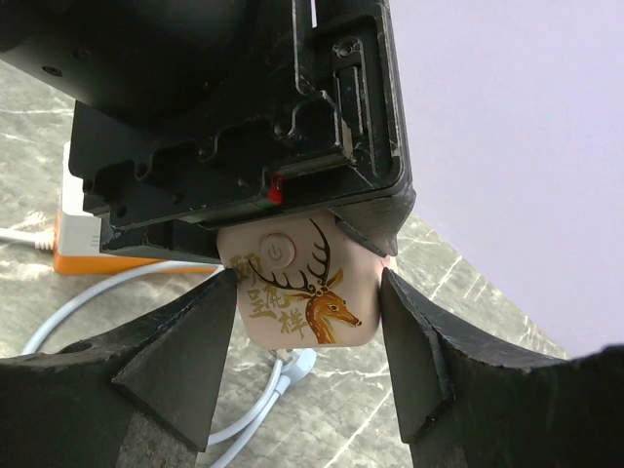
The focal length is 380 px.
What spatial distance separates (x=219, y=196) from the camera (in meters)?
0.091

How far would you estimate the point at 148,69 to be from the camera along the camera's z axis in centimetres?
8.0

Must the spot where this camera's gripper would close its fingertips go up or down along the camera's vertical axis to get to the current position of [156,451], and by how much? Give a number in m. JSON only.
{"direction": "down", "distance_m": 0.029}

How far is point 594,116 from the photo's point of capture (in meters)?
0.478

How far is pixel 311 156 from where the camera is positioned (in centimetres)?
8.3

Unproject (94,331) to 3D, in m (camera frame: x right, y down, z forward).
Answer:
(-0.171, 0.075, 0.288)

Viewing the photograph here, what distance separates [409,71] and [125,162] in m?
0.510

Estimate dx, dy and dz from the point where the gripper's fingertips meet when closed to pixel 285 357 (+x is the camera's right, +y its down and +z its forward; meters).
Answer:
(-0.025, 0.093, 0.190)

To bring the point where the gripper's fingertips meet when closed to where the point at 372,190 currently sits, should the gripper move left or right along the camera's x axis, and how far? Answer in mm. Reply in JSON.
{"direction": "right", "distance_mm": 17}

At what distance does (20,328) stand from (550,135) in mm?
603

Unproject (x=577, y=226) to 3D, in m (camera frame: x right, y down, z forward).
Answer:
(0.379, -0.008, 0.558)

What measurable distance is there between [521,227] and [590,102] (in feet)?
0.645

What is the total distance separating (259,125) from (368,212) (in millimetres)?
36

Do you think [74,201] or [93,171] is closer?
[93,171]

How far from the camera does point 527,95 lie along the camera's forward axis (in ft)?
1.616

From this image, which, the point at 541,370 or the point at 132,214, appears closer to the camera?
the point at 541,370

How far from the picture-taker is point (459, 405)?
0.203 feet

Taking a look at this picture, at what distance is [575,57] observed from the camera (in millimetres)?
453

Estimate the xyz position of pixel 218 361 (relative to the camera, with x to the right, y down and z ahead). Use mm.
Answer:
(-33, 43, 126)

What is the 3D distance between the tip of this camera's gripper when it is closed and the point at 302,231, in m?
0.023

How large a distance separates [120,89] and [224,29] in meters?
0.026

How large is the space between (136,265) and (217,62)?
277mm

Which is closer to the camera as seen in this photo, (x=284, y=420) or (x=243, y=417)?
(x=243, y=417)

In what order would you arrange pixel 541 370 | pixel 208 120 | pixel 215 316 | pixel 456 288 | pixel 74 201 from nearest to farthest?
pixel 541 370, pixel 208 120, pixel 215 316, pixel 74 201, pixel 456 288

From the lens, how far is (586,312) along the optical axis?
2.052 ft

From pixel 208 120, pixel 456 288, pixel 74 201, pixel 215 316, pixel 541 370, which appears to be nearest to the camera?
pixel 541 370

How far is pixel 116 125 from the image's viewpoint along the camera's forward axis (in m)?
0.102
